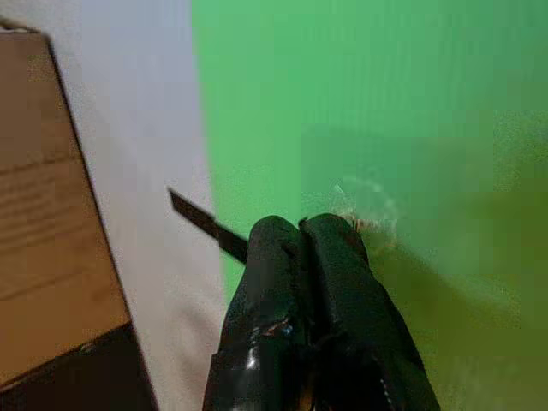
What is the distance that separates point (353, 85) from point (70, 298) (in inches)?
20.41

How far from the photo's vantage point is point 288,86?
0.125 metres

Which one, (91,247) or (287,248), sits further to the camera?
(91,247)

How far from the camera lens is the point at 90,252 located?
0.482 m

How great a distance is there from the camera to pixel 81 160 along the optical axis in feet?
1.478

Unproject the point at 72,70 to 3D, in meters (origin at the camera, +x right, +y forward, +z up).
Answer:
(-0.218, 0.374, 0.142)

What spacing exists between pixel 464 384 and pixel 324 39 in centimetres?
11.4

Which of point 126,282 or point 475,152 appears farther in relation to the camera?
point 126,282

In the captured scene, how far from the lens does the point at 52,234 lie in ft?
1.465

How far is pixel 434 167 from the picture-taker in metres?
0.090

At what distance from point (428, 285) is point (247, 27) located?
113 millimetres

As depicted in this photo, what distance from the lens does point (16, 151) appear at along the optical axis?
404 mm

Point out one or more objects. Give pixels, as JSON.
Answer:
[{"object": "clear hook", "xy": [366, 205]}]

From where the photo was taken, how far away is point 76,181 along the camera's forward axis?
45.0cm

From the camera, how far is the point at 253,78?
0.140 m

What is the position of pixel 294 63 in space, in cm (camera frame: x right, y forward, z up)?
(0.8, 11.9, 4.8)

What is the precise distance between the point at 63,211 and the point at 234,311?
46.5cm

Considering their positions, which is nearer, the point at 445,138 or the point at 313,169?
the point at 445,138
